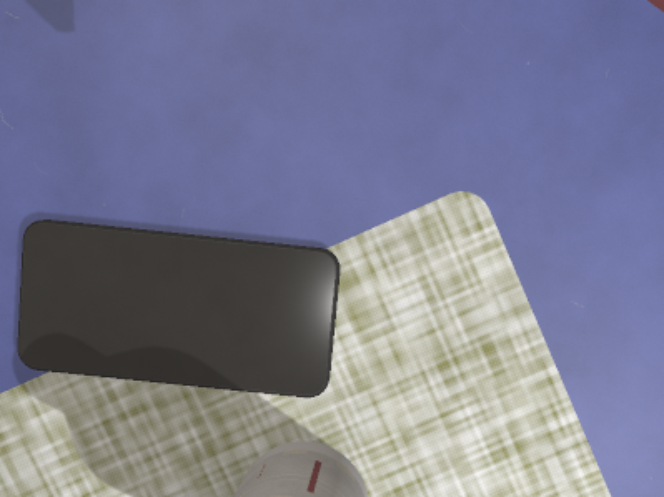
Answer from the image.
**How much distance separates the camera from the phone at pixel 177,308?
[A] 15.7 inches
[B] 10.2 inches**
[A] 15.7 inches

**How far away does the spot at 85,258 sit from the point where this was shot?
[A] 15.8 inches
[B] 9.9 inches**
[A] 15.8 inches

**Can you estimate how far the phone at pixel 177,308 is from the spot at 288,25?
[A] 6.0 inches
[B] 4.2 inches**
[A] 6.0 inches

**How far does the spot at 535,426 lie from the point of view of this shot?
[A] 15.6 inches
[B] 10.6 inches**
[A] 15.6 inches

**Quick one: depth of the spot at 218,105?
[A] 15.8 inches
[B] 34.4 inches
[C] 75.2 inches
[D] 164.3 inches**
[A] 15.8 inches

